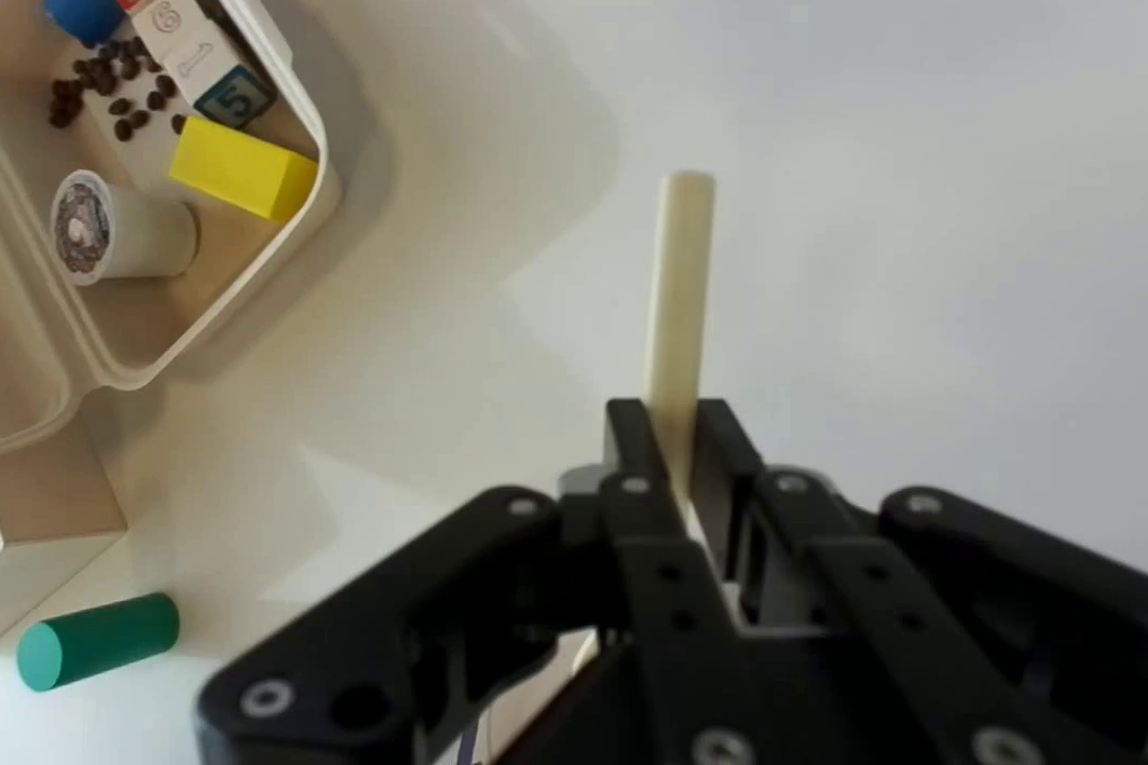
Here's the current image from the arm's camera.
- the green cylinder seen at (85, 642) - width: 0.028m
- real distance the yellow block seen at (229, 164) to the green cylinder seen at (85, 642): 0.210m
